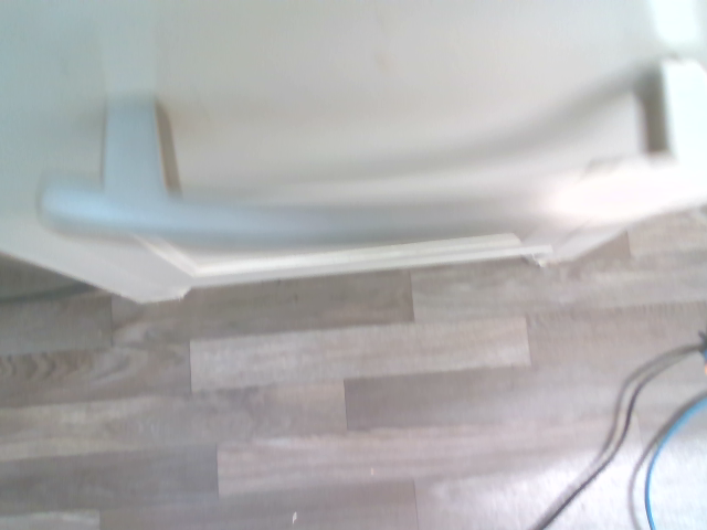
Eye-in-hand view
Q: How far does the camera sit from pixel column 190, row 440?
A: 904 mm
Q: I need to know: is pixel column 629, row 345 over 2000 mm from the camera? Return a boolean.
A: false
Q: Can you tell how far pixel column 458, row 335 is from the camera?
A: 931 mm
Q: Distance from camera to pixel column 99, row 430: does it exceed 700 mm? Return a boolean.
A: true
